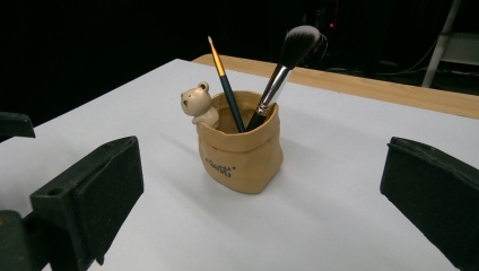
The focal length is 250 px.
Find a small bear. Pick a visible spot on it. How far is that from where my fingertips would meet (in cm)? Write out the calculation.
Where the fingertips would meet: pixel (258, 149), depth ≈ 11.2 cm
Small bear: pixel (197, 101), depth ≈ 20.6 cm
Ahead = object depth − fingertip depth = 20.6 − 11.2 = 9.4 cm
Right of the fingertips ≈ -4.4 cm
Down from the fingertips ≈ -3.5 cm
Distance = √(ahead² + right² + down²) = √(9.4² + (-4.4)² + (-3.5)²) = 11.0 cm
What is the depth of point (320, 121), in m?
0.315
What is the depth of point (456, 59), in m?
1.236
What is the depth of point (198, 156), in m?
0.299
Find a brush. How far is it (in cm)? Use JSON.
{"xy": [302, 38], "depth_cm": 19.2}
